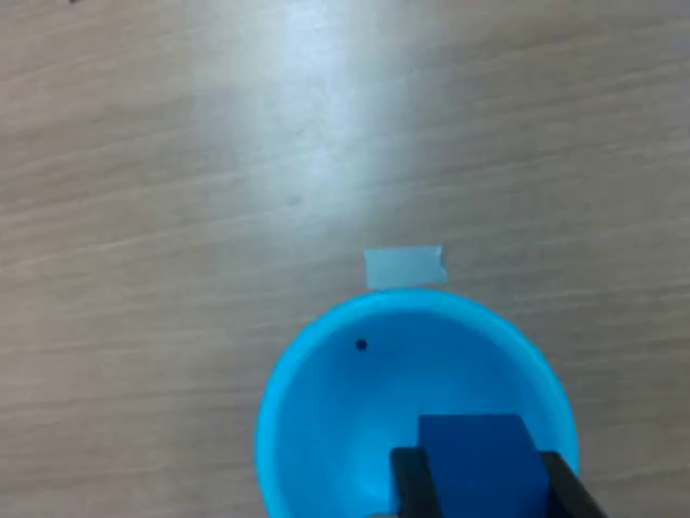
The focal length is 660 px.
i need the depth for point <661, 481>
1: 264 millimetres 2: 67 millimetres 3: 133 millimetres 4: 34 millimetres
1
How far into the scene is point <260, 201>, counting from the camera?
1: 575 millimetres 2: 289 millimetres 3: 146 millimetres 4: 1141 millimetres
2
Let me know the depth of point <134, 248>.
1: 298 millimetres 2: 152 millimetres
1
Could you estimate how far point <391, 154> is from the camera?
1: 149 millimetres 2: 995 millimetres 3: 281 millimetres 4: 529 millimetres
3
